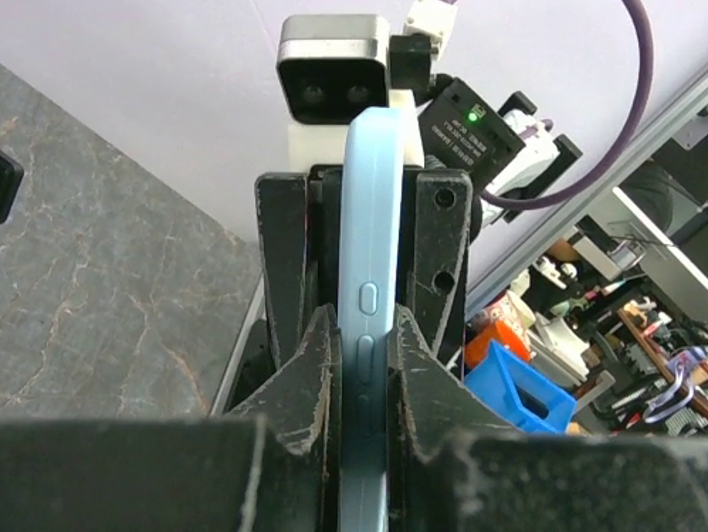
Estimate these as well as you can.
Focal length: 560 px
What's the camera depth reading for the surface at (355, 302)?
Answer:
The estimated depth of the surface at (355, 302) from the camera is 12.0 centimetres.
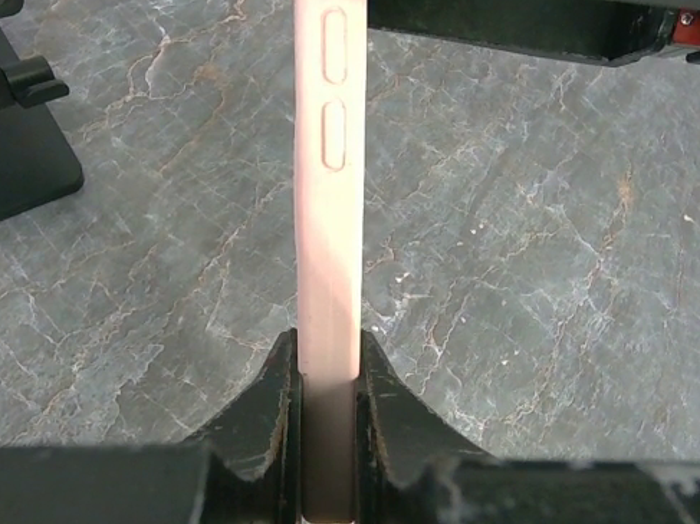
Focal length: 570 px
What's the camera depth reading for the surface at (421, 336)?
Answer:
The estimated depth of the surface at (421, 336) from the camera is 29.8 centimetres.
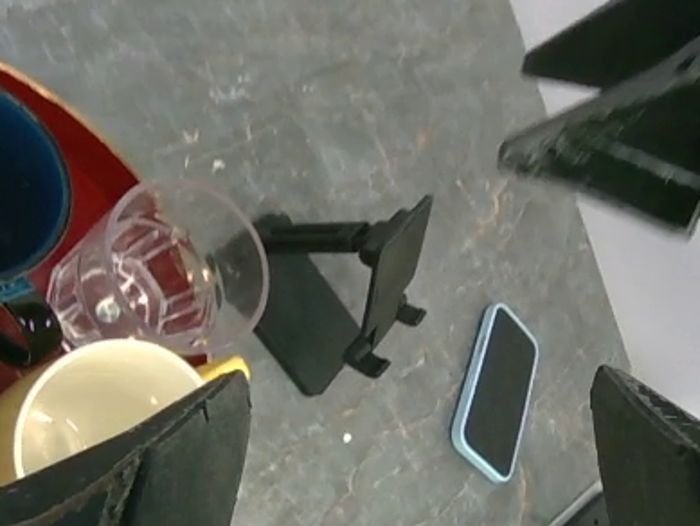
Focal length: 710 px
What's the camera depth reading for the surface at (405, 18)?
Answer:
The estimated depth of the surface at (405, 18) from the camera is 68.7 centimetres.
